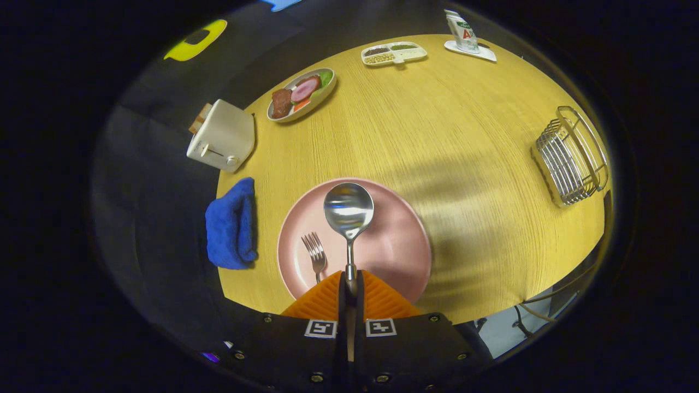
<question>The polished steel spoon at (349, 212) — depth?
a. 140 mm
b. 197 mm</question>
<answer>a. 140 mm</answer>
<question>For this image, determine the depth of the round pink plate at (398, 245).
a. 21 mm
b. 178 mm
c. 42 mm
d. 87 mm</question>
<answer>b. 178 mm</answer>
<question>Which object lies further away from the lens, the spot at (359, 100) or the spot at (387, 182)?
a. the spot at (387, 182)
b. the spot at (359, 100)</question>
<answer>b. the spot at (359, 100)</answer>
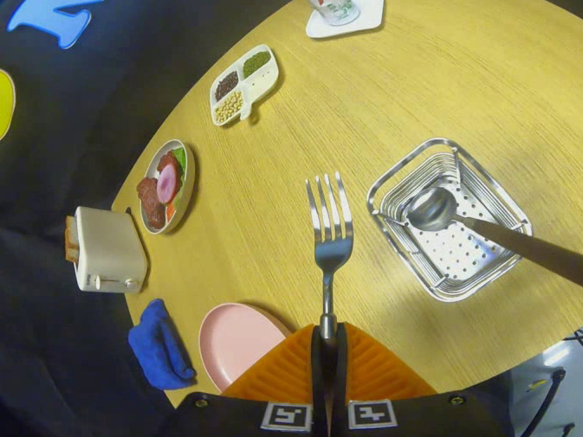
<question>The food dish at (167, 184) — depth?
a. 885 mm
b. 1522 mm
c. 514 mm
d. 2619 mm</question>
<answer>c. 514 mm</answer>
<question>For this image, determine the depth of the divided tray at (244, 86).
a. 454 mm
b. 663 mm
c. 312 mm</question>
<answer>a. 454 mm</answer>
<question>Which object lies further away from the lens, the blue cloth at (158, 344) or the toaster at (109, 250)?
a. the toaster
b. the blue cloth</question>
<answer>a. the toaster</answer>
